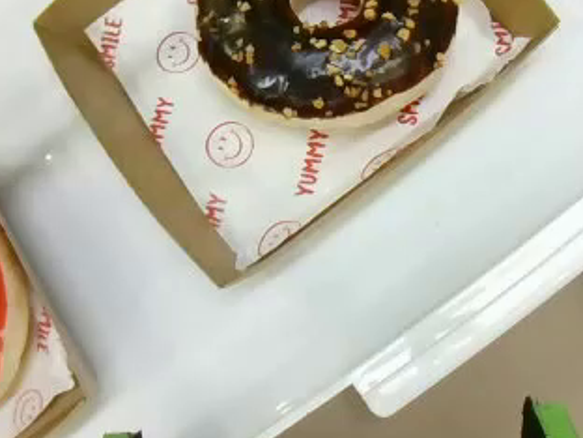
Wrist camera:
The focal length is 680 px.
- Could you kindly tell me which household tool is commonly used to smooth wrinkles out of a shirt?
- A clothes iron
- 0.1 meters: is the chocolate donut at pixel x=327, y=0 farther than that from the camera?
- Yes.
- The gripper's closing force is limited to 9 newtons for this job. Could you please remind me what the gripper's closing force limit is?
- 9 newtons
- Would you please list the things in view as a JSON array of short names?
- ["donut with dark icing", "partly visible donut with red topping", "cardboard box", "partly visible cardboard box", "printed paper liners", "white surface", "green gripper tips"]
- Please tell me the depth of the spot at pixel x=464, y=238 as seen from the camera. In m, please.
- 0.228 meters.
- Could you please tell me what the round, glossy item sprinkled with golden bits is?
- It is a donut with dark icing and chopped golden topping.
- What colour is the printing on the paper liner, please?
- Red
